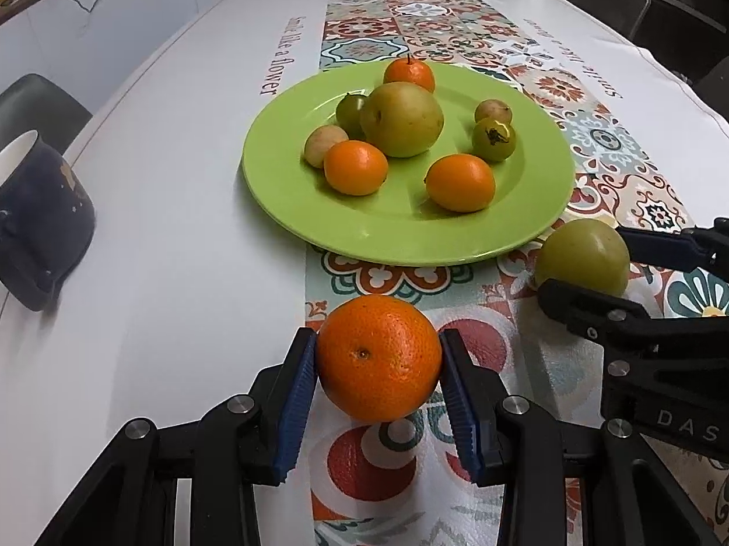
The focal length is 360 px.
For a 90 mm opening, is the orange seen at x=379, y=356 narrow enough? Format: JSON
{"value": true}
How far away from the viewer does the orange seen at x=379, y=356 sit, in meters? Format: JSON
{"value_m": 0.104}
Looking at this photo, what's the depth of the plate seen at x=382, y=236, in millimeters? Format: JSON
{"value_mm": 176}
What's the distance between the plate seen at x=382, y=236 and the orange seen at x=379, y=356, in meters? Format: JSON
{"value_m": 0.081}
